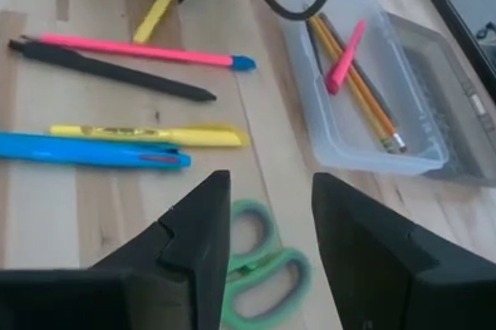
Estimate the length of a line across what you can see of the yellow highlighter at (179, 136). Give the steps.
Actual span ≈ 13.1 cm
Opposite edges: (57, 136), (246, 136)
Apparent span = 246 - 57 = 189 px
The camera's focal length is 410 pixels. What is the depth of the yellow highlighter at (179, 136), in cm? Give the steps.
Distance = focal length * actual span / apparent span = 410 * 13.1 / 189 = 28.4 cm
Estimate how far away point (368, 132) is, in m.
0.389
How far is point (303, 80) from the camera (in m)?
0.362
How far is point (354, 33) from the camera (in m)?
0.450
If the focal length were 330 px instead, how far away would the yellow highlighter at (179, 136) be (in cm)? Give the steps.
Distance = focal length * actual span / apparent span = 330 * 13.1 / 189 = 22.9 cm
